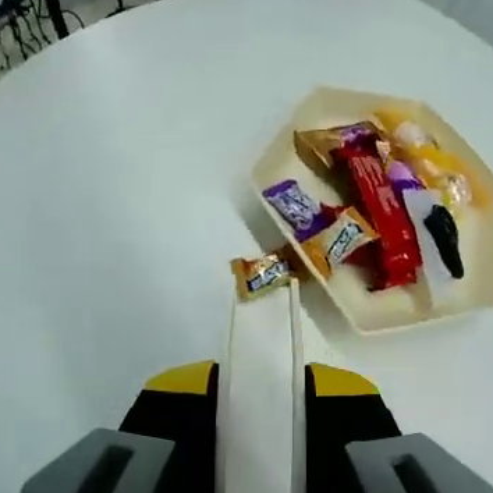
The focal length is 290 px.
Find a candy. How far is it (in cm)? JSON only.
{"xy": [351, 231], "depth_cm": 16.3}
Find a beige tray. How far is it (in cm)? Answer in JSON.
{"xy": [397, 308], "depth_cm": 16.8}
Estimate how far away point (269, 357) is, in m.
0.163
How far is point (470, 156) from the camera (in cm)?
20.5
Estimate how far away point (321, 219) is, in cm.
19.0
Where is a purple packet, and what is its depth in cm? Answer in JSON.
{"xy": [286, 197], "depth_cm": 19.2}
